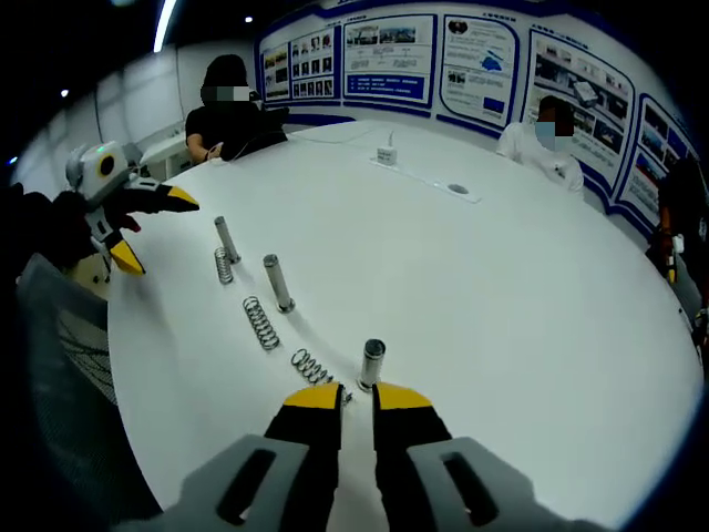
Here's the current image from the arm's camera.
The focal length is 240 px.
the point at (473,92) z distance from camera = 1.330 meters
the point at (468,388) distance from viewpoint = 0.151 meters
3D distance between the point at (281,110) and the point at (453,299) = 0.714 meters
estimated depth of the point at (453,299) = 0.214 meters
